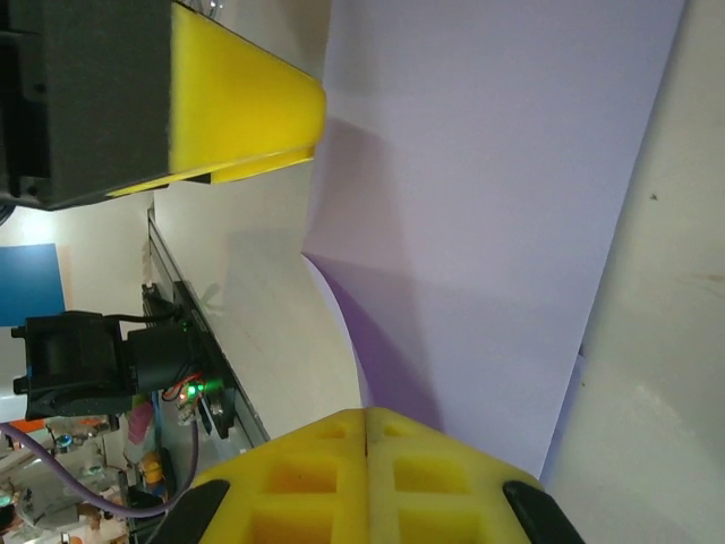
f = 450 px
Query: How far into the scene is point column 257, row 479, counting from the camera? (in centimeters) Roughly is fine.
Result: 6 centimeters
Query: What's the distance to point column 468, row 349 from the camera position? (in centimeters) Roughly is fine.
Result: 14 centimeters
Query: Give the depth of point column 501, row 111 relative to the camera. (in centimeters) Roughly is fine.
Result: 12 centimeters
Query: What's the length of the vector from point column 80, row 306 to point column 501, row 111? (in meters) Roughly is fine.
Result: 0.74 meters
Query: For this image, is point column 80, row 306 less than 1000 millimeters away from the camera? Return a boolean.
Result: True
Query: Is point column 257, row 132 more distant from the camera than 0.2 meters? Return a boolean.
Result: False
